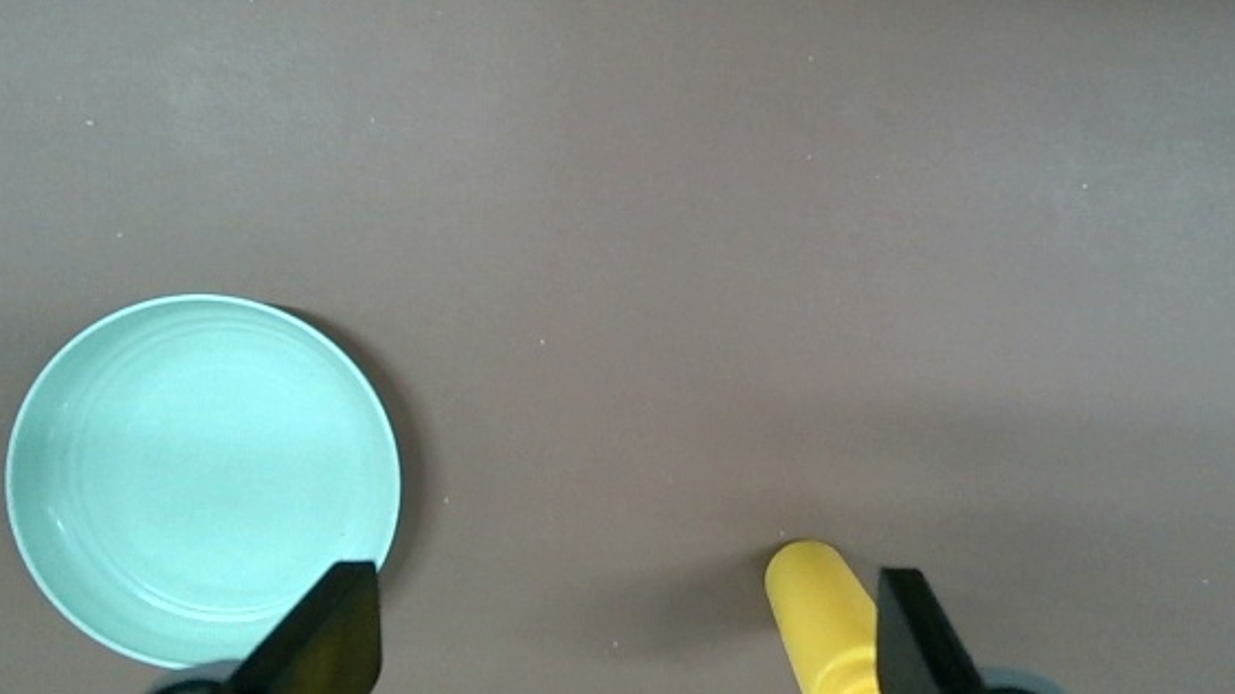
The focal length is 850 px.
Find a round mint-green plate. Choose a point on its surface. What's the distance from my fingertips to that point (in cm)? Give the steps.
Where the fingertips would meet: pixel (634, 584), depth ≈ 16.4 cm
Round mint-green plate: pixel (205, 453), depth ≈ 45.6 cm
Forward = object depth − fingertip depth = 45.6 − 16.4 = 29.2 cm
Right of the fingertips ≈ -25.2 cm
Down from the fingertips ≈ 3.7 cm
Total distance = √(forward² + right² + down²) = √(29.2² + (-25.2)² + 3.7²) = 38.7 cm
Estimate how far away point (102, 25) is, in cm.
44.8
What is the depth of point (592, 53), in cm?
46.2
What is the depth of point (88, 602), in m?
0.442
